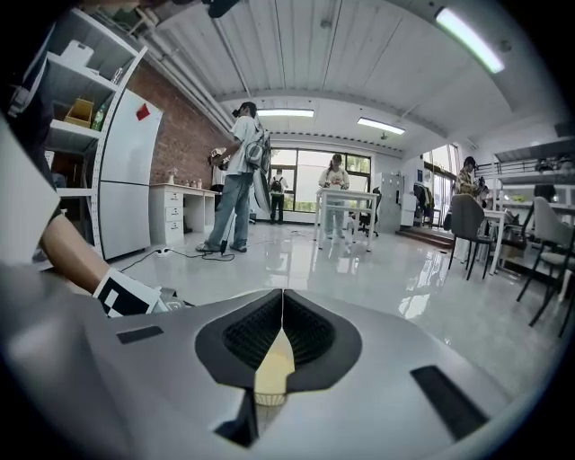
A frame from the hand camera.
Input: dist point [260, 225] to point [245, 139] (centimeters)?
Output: about 244.4 cm
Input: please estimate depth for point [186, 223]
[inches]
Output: about 86.6 in
